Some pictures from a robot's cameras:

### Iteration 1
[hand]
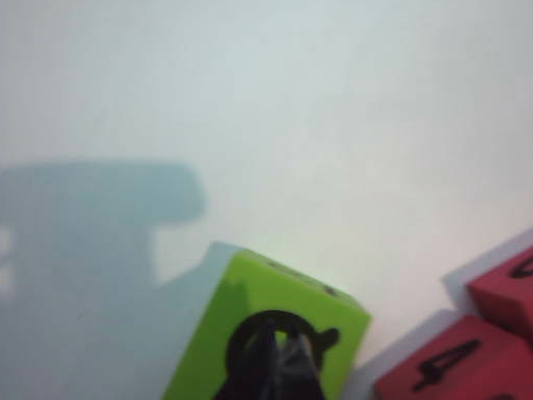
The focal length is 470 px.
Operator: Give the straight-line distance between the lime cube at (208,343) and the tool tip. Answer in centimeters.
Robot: ~6.5 cm

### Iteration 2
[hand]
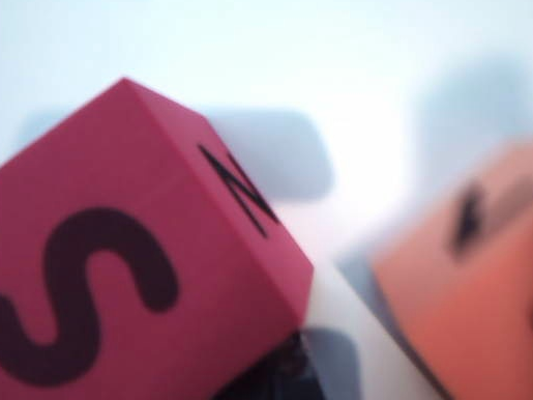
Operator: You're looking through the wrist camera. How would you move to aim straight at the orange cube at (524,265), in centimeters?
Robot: right 4.1 cm, then up 2.8 cm
